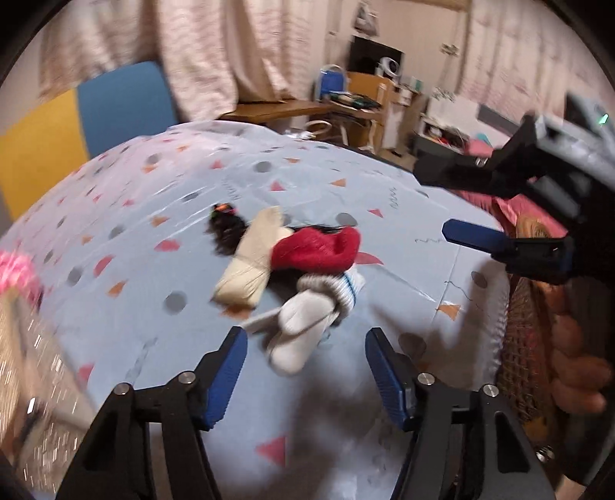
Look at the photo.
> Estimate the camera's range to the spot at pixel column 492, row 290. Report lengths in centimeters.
24.9
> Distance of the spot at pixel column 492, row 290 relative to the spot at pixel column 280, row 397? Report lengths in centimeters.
29.6
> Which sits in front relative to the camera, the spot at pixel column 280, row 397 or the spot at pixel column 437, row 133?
spot at pixel column 280, row 397
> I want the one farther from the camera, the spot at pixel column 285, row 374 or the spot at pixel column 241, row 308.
spot at pixel column 241, row 308
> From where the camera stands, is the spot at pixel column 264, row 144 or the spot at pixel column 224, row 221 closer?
spot at pixel column 224, row 221
